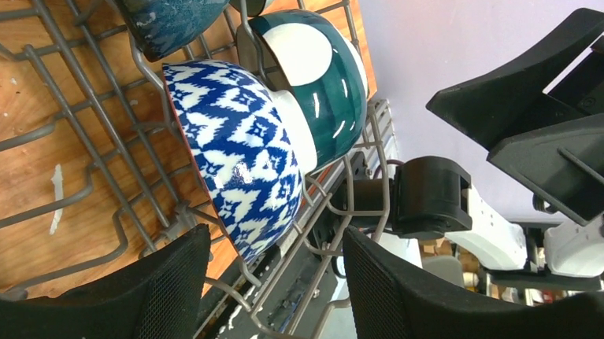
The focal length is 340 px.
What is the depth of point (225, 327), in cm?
26.1
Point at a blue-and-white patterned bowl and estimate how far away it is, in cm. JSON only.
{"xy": [227, 113], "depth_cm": 13.9}
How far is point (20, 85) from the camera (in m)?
0.154
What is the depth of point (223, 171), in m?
0.134
